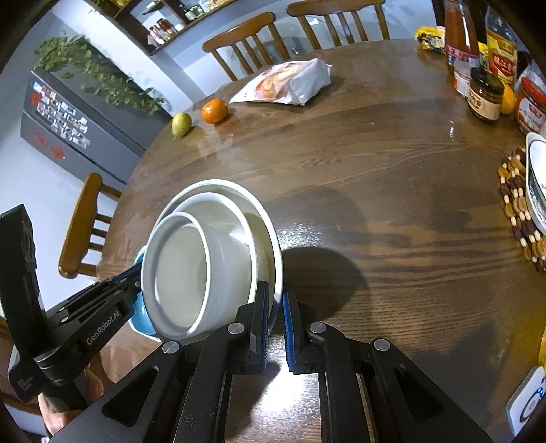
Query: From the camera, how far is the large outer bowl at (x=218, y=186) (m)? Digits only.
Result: 0.144
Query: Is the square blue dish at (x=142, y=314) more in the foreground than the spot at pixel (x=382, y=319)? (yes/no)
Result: no
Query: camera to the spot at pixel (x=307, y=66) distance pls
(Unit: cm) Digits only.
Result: 25.8
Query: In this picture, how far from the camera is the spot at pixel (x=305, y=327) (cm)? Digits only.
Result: 8.0
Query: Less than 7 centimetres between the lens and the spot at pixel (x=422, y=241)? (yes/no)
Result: no
